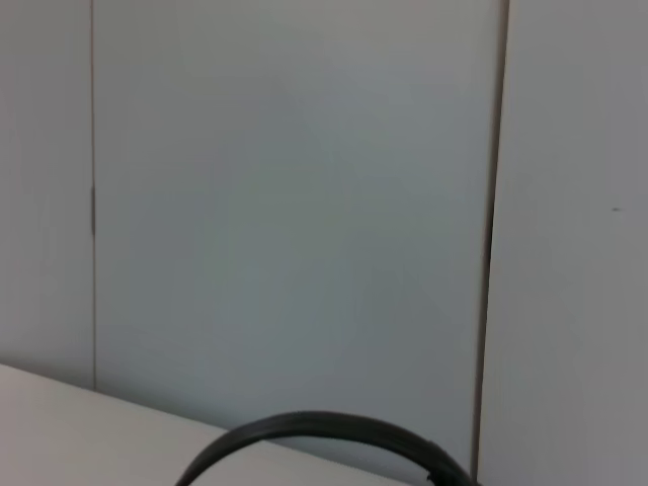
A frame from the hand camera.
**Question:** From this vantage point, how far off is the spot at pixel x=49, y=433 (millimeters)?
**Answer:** About 520 millimeters.

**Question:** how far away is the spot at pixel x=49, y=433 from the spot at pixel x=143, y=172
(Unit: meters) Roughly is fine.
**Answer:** About 0.24 meters.

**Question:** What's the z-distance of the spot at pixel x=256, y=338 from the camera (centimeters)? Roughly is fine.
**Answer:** About 54 centimeters.

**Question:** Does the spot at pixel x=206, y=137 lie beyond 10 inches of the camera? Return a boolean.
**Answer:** True

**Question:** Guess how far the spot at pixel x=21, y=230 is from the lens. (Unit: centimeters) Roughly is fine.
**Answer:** About 66 centimeters.

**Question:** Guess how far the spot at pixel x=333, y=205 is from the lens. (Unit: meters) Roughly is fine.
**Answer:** About 0.49 meters.

